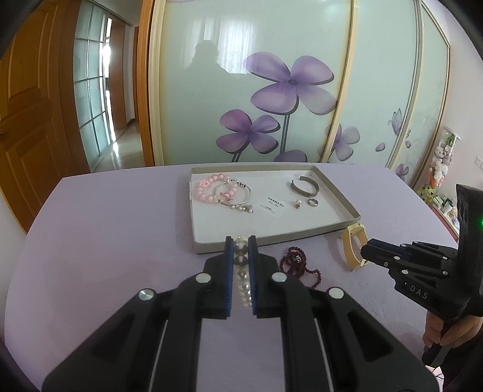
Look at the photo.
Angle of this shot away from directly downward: 52 degrees
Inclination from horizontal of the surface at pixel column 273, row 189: 2 degrees
